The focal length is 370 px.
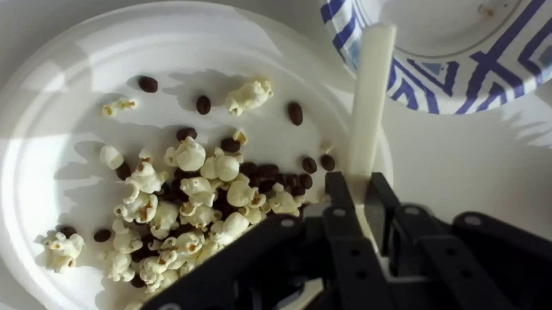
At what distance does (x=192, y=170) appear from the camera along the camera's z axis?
7.75 inches

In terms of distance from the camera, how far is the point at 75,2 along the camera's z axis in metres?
0.181

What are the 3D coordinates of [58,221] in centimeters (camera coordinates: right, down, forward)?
(-11.9, 3.6, 20.7)

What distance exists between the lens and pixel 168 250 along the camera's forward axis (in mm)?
206

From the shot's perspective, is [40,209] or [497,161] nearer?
[40,209]

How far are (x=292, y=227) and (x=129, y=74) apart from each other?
0.120 metres

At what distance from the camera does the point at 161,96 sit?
198 millimetres

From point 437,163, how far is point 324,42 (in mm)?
110

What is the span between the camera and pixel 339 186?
152 millimetres

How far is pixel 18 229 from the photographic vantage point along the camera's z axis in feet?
0.637

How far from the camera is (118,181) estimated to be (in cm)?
20.8

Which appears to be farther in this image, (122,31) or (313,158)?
(313,158)

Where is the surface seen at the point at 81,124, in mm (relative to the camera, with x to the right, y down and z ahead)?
(-99, -16, 192)

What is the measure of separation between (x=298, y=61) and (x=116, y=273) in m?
0.155

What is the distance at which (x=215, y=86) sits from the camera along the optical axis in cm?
19.8

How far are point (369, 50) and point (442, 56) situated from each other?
3.76 inches

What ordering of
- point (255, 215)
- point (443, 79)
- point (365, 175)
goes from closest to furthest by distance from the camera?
point (365, 175), point (443, 79), point (255, 215)
